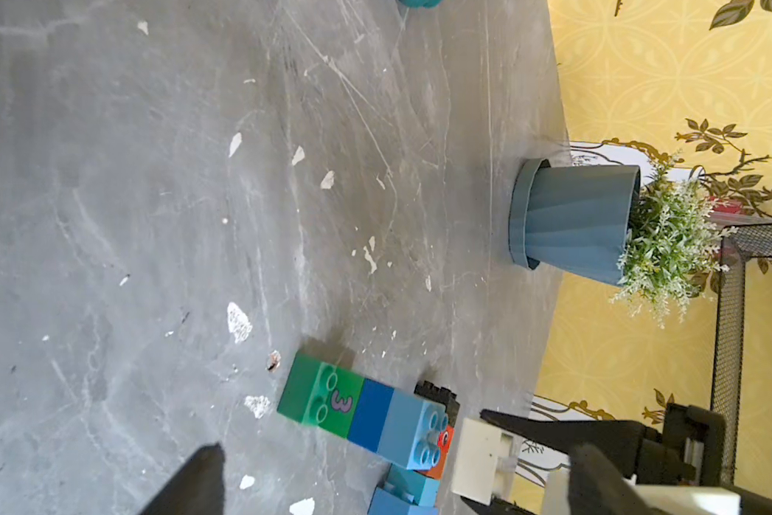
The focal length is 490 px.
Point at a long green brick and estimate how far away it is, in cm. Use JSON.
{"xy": [318, 400], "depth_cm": 26.8}
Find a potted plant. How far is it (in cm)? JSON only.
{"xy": [628, 234], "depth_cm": 53.5}
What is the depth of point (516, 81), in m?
0.561
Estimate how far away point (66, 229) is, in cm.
16.9
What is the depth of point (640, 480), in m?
0.214
